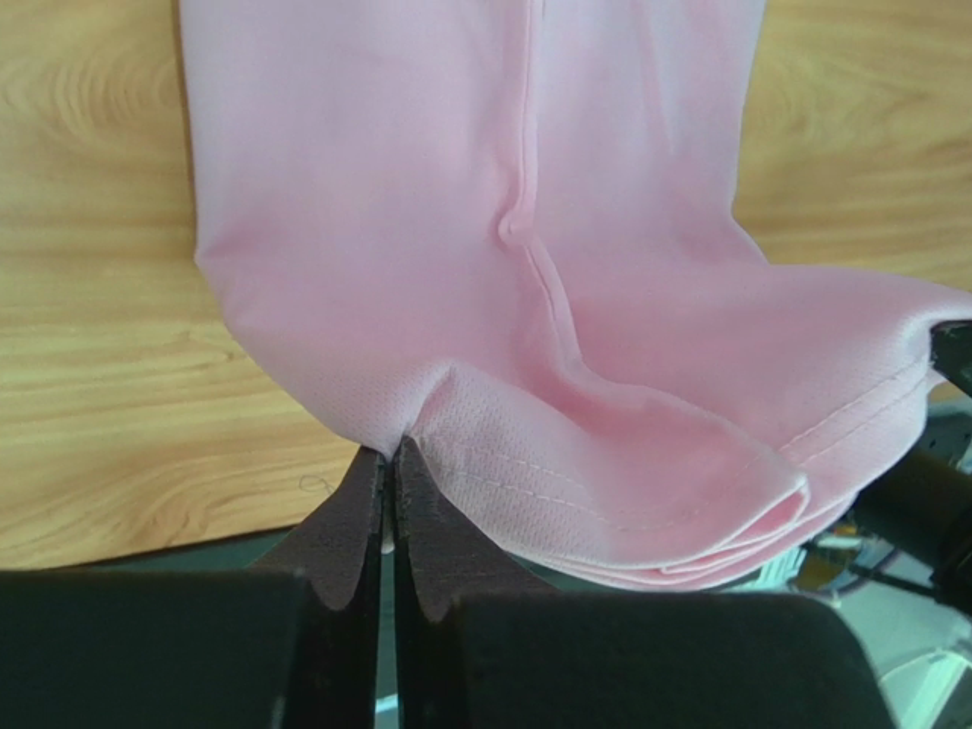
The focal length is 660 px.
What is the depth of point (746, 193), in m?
0.304
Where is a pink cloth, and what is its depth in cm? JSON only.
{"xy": [498, 287], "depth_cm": 25.3}
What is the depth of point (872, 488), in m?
0.405
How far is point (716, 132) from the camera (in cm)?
27.7
